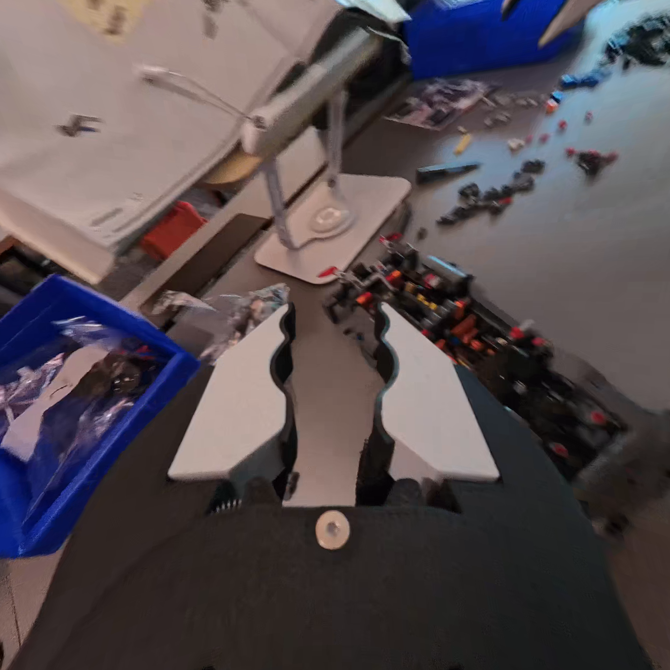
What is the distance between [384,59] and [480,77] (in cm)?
21.3

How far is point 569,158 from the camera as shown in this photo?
348mm

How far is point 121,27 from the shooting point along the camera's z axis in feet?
0.708

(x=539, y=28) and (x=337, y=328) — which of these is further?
(x=539, y=28)

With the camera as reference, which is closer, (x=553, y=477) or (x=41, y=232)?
(x=553, y=477)

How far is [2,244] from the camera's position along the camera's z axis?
108.4 cm

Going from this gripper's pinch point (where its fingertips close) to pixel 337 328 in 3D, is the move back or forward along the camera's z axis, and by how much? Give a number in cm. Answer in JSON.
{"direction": "forward", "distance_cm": 16.8}

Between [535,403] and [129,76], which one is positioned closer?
[535,403]

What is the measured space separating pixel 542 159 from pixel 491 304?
0.840ft

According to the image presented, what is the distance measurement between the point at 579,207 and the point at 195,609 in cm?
42.5

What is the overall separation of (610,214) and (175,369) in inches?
18.77

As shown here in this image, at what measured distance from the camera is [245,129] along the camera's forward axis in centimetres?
23.8

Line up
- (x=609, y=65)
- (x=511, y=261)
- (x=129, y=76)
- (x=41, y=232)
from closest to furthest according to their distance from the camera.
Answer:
(x=41, y=232)
(x=129, y=76)
(x=511, y=261)
(x=609, y=65)

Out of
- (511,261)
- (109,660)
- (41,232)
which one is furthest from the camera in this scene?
(511,261)

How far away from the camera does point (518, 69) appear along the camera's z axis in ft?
1.657

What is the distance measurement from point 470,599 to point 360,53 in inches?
16.97

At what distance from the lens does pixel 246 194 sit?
0.587m

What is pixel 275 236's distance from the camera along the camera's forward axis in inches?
17.97

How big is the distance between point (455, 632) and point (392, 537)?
0.043 ft

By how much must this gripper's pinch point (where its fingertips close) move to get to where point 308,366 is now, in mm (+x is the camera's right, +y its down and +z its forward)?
(-29, 50, 153)

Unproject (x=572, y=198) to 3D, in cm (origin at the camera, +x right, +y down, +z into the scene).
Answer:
(26.4, -15.1, 31.2)

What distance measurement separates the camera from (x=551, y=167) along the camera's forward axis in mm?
349

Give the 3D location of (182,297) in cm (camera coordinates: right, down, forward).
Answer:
(-20.1, -5.0, 37.0)

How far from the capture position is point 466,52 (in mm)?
536

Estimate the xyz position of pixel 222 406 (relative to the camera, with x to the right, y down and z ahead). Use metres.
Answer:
(-0.031, 0.020, 0.078)

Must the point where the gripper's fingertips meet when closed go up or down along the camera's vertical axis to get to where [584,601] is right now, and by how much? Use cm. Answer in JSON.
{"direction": "down", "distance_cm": 5.8}

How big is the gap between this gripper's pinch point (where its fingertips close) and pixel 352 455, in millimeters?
149
